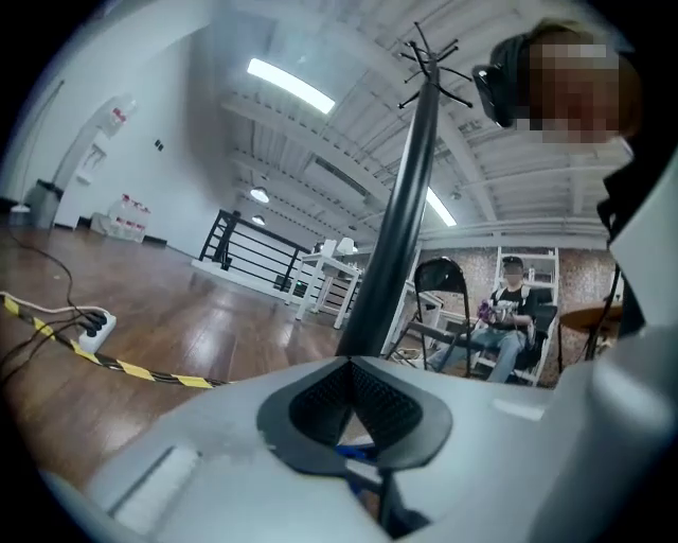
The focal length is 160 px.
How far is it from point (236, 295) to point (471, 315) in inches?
153.07

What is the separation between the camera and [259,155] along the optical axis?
332.1cm

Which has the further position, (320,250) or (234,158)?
(234,158)

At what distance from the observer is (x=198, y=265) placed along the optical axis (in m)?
1.928

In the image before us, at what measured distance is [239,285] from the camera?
2165 mm

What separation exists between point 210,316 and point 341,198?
3.805 m

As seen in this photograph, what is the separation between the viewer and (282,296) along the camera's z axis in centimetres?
261.5

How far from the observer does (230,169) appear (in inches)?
145.35

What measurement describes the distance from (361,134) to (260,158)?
2954 mm

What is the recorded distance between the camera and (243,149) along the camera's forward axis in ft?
10.271

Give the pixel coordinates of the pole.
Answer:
(398, 233)

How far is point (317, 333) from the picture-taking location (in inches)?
57.27

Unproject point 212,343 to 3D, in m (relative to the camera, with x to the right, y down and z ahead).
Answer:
(-0.586, 0.296, 0.566)

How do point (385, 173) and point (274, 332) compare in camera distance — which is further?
point (385, 173)

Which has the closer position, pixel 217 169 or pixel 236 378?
pixel 236 378

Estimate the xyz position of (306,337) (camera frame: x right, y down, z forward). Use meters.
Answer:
(-0.297, 0.485, 1.206)

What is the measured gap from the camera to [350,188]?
3.299 metres

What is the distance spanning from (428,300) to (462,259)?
2.255 m
